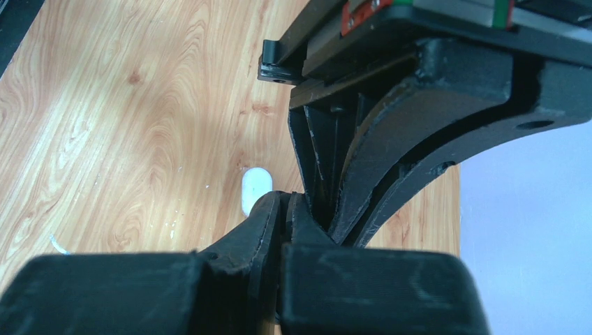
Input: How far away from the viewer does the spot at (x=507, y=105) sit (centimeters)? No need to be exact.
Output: ~7 centimeters
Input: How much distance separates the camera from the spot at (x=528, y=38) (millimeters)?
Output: ~62 millimeters
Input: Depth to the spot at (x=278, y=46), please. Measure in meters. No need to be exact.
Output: ~0.13 meters
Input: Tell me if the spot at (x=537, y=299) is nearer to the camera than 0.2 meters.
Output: nope
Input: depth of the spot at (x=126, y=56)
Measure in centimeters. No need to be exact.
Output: ~38 centimeters
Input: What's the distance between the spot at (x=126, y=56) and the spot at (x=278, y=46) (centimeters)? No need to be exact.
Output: ~33 centimeters
